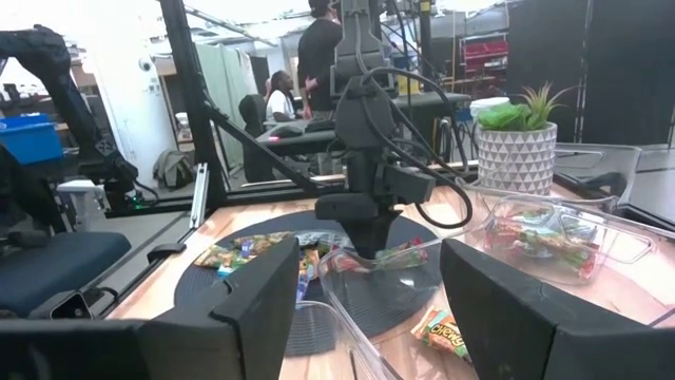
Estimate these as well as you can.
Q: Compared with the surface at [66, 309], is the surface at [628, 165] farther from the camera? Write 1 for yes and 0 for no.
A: 1
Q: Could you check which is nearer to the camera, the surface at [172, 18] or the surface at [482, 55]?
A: the surface at [172, 18]
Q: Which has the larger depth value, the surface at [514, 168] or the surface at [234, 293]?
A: the surface at [514, 168]
